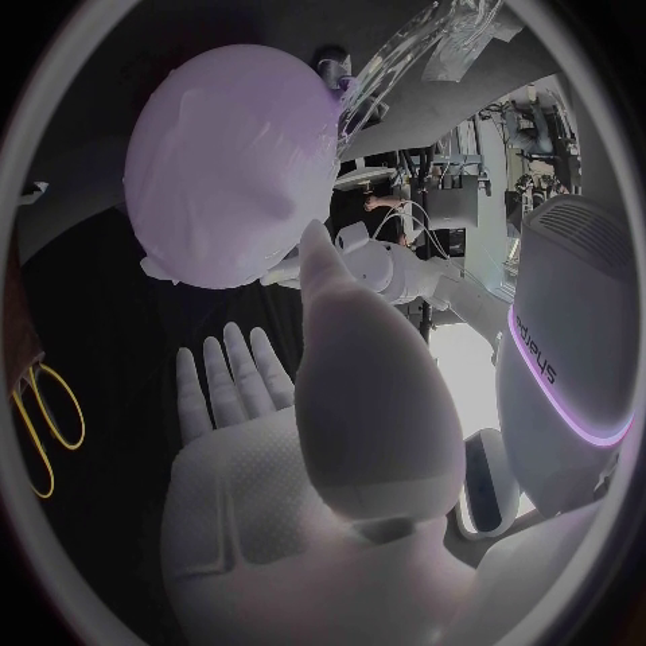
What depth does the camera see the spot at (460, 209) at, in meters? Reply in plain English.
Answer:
The spot at (460, 209) has a depth from the camera of 1.036 meters.
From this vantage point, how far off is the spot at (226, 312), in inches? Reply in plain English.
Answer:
The spot at (226, 312) lies at roughly 31.1 inches from the camera.
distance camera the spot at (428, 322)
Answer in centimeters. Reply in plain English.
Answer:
From where the picture was taken, the spot at (428, 322) is about 66.6 centimeters away.
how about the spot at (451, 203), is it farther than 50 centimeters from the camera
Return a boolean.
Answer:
True
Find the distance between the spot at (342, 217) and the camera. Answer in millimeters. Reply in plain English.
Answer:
The z-distance from the camera to the spot at (342, 217) is 2352 millimeters.
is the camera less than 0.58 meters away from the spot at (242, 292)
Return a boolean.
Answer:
False
